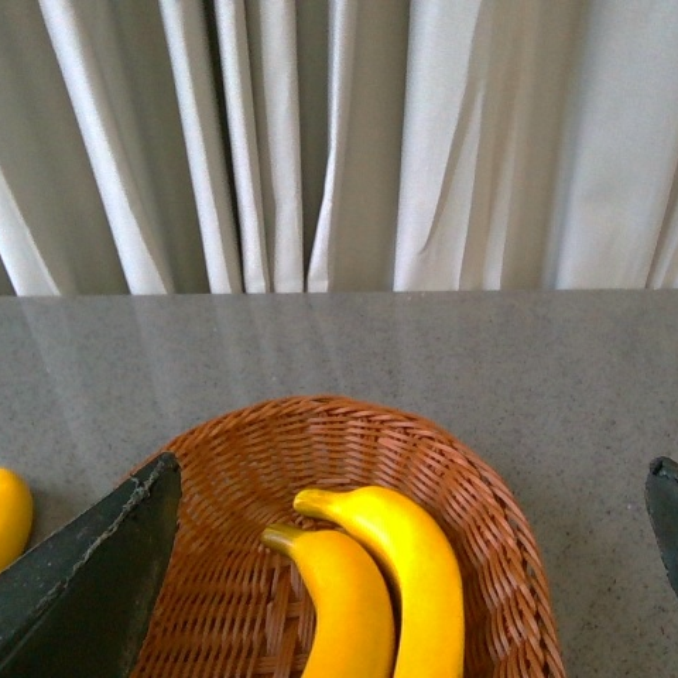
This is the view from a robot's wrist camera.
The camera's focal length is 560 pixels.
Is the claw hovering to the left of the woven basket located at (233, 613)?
No.

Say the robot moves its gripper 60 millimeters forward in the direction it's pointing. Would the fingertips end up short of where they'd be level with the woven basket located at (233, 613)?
Yes.

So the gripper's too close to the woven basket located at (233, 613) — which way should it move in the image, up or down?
Up.

